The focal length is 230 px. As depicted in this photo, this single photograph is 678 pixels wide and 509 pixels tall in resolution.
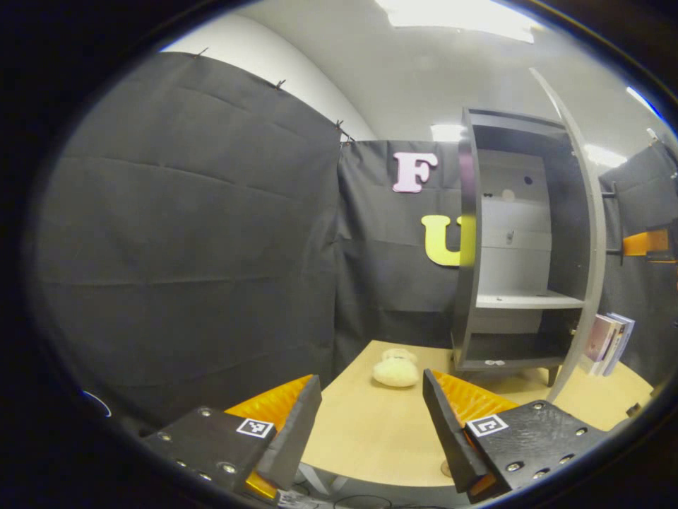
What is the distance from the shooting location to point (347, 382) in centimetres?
36.3

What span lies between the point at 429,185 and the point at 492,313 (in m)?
0.566

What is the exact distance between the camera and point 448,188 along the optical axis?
0.717m

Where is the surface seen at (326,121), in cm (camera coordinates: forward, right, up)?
(84.4, -7.3, 66.5)

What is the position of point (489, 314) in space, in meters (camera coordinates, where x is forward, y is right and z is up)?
(0.372, 0.304, -0.139)

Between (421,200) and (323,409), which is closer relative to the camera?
(323,409)

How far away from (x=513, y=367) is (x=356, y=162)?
0.884 m

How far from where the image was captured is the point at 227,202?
0.487m

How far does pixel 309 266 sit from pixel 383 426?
55.2cm

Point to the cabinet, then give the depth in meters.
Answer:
(524,248), 0.373 meters

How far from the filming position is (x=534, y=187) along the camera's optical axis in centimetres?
35.4

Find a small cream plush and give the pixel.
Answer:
(395, 370)

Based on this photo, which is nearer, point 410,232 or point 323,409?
point 323,409

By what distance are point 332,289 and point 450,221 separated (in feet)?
1.594

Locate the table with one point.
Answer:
[372,437]

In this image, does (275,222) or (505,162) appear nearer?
(505,162)

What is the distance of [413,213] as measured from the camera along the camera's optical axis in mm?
727

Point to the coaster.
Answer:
(444, 467)

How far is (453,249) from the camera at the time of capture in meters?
0.665

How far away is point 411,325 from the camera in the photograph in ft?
2.194

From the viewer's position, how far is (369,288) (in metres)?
0.727
